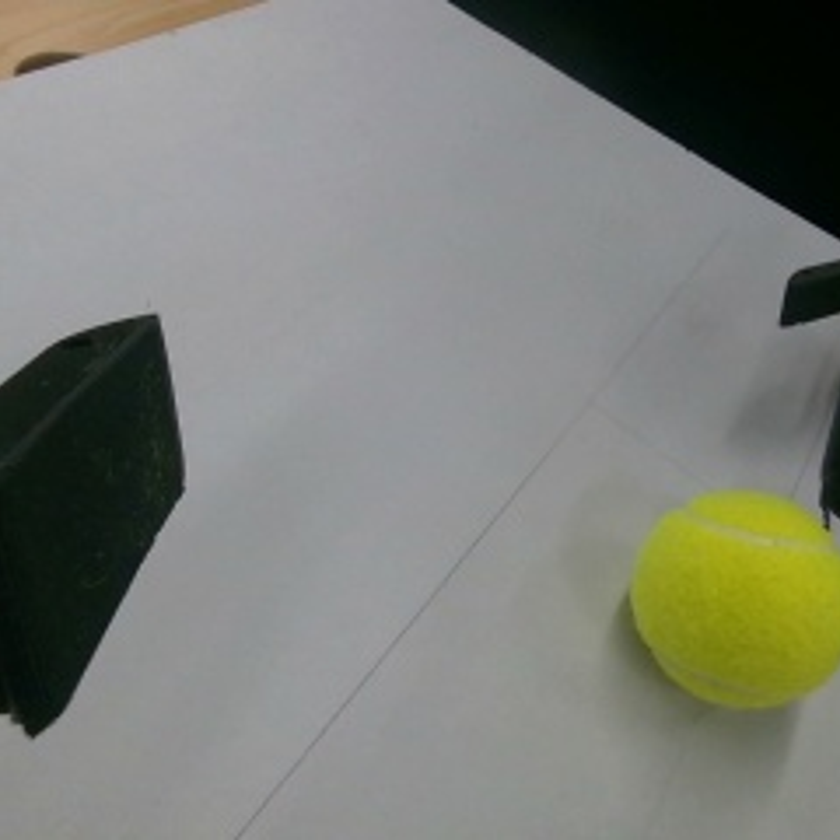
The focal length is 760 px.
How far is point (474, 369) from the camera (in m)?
0.319
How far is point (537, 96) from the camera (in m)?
0.491
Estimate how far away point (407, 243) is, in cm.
35.6
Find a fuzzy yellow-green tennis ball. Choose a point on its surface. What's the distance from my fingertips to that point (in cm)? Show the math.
Where the fingertips would meet: pixel (487, 387), depth ≈ 10.8 cm
Fuzzy yellow-green tennis ball: pixel (747, 582), depth ≈ 21.4 cm
Ahead = object depth - fingertip depth = 21.4 - 10.8 = 10.6 cm
Right of the fingertips ≈ 7.8 cm
Down from the fingertips ≈ 5.0 cm
Total distance = √(ahead² + right² + down²) = √(10.6² + 7.8² + 5.0²) = 14.1 cm
